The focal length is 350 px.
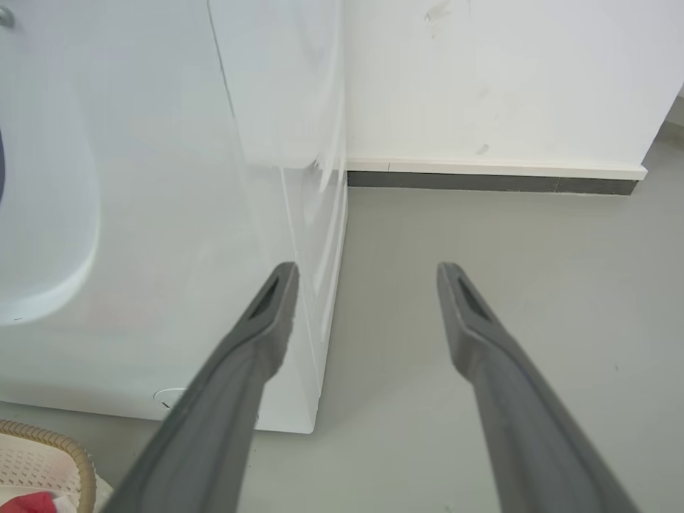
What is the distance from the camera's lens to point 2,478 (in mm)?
400

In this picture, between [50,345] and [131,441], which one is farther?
[131,441]

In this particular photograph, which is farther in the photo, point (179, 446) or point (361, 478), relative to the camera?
point (361, 478)

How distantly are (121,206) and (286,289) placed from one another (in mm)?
149

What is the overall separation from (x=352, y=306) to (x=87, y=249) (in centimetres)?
42.6

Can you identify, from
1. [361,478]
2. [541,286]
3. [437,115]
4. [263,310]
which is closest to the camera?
[263,310]

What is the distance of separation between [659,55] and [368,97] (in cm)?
55.6

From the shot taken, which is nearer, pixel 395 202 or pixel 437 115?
pixel 437 115

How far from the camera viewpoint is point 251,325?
0.286ft

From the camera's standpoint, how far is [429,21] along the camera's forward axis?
0.622m

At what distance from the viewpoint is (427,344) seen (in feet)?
1.792

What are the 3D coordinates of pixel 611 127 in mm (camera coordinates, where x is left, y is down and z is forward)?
(-569, -273, 695)

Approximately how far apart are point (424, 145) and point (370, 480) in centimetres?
65.8

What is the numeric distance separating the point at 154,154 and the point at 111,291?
13.1cm

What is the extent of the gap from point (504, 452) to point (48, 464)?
46.7 centimetres

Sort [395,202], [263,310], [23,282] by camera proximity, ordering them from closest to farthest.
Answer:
[263,310] → [23,282] → [395,202]

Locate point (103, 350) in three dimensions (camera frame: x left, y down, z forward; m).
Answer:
(0.213, 0.084, 0.321)

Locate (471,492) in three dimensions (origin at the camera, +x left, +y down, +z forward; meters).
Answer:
(-0.151, 0.276, 0.398)

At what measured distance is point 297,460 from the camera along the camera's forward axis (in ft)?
1.427

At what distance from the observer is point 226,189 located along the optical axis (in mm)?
183

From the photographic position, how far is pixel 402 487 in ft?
1.334

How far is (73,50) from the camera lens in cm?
14.1

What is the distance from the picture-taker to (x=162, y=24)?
132 millimetres
